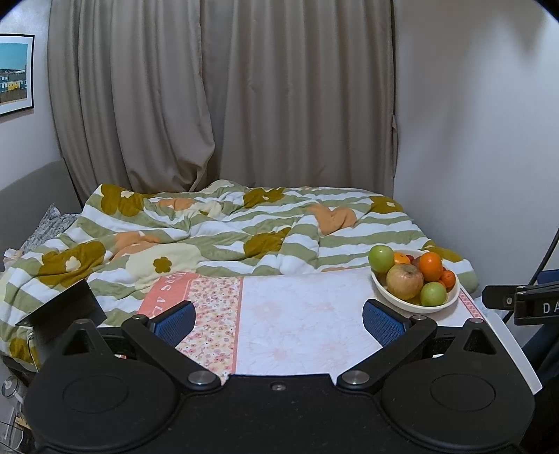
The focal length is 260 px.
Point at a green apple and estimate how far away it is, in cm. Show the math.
Pixel: (381, 256)
Edges: (381, 244), (381, 272)
Size in pixels = 272 − 244 = 28 px
True size ≈ 5.4 cm
Depth = focal length × true size / size in pixels = 260 × 5.4 / 28 = 50.1 cm
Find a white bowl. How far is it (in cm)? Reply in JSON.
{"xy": [453, 295], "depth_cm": 43.1}
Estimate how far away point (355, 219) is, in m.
1.13
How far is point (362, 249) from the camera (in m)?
0.96
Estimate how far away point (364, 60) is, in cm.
118.4
